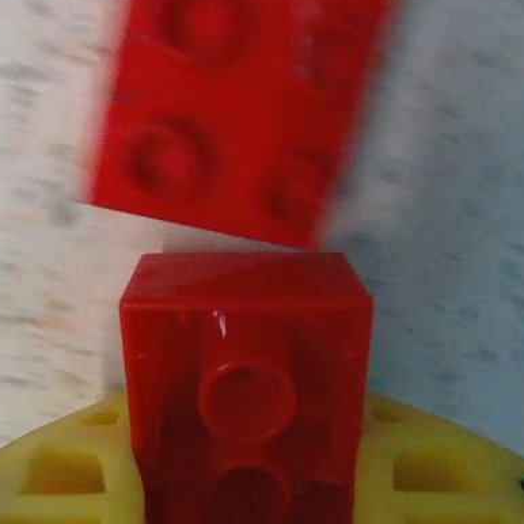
Query: Is the flat red brick near [239, 57] within a radius of 3 cm around the gripper fingertips? Format: JSON
Result: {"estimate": false}
Query: Is the separation between the small red brick near [247, 369] and the tool tip below 7 cm? Format: JSON
Result: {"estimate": true}
